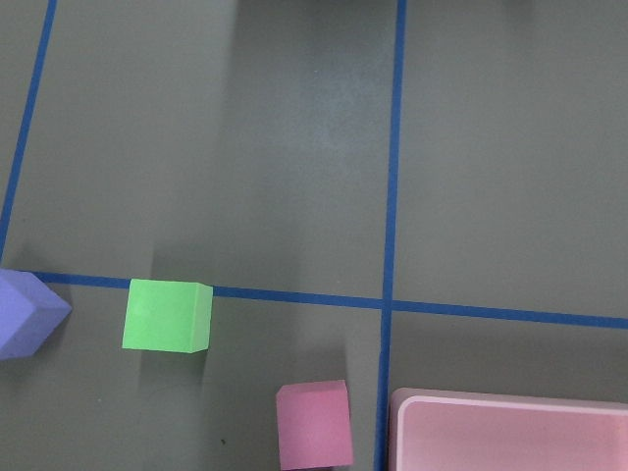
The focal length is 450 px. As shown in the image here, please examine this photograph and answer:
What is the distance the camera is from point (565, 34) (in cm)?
49.0

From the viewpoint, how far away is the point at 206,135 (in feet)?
1.581

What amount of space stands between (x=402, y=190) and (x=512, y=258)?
12.7 cm

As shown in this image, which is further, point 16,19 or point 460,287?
point 16,19

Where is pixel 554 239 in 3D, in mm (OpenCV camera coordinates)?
(240, 6, 452)

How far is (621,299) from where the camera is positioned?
440 mm

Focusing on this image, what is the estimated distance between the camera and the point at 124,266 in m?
0.460

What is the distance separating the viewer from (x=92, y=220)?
1.539 feet

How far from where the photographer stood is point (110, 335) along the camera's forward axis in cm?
44.8

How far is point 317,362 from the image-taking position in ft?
1.438

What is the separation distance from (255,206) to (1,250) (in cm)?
26.7

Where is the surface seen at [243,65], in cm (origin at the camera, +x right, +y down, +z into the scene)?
(-7.7, -18.5, 49.5)

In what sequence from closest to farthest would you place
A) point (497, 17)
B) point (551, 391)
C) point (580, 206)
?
point (551, 391), point (580, 206), point (497, 17)

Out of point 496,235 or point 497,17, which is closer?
point 496,235

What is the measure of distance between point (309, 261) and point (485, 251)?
0.176 m

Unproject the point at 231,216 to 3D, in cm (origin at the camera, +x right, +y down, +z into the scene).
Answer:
(-8.6, -1.8, 46.6)

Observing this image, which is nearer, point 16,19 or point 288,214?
point 288,214

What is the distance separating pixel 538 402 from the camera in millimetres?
357

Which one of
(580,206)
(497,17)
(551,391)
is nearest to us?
(551,391)

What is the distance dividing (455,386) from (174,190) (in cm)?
34.2

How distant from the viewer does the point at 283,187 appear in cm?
46.9

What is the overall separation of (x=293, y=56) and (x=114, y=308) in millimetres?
325

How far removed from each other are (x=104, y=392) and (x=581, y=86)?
57.9 cm
